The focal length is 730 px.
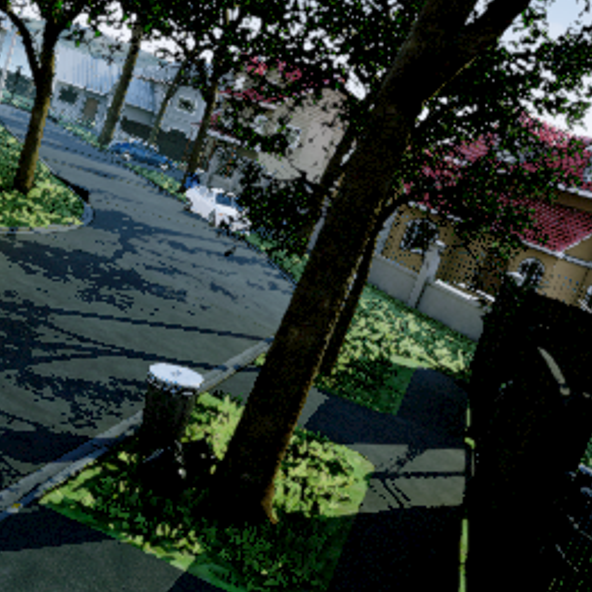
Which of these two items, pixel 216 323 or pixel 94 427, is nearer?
pixel 94 427

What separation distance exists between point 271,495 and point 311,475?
1705mm

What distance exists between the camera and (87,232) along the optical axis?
781 inches

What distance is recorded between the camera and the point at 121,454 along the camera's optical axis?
26.7 ft

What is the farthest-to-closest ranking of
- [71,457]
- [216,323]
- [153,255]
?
[153,255] → [216,323] → [71,457]

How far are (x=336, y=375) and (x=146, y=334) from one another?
388 cm

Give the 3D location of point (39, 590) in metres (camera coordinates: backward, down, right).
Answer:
(-5.61, 2.27, -2.01)

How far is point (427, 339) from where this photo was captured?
71.3ft

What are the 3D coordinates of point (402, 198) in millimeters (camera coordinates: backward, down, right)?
(-12542, -1704, 1774)

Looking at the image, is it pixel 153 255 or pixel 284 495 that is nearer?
pixel 284 495

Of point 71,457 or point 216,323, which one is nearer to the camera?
point 71,457

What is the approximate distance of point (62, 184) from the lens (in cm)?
2672

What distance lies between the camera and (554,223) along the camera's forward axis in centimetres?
3367

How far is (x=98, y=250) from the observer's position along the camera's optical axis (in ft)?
59.3

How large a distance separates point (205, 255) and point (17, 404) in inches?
572

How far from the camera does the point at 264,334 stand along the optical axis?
15925mm

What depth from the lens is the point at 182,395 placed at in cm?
836

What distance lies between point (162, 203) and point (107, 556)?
26.7 metres

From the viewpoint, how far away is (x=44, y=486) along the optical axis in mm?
7022

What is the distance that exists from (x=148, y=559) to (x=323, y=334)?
2.64 m

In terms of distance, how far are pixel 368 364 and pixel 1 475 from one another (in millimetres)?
10251

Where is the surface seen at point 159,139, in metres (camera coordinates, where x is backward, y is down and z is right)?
(-61.61, -13.69, -12.00)

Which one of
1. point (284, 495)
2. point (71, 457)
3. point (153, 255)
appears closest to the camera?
point (71, 457)
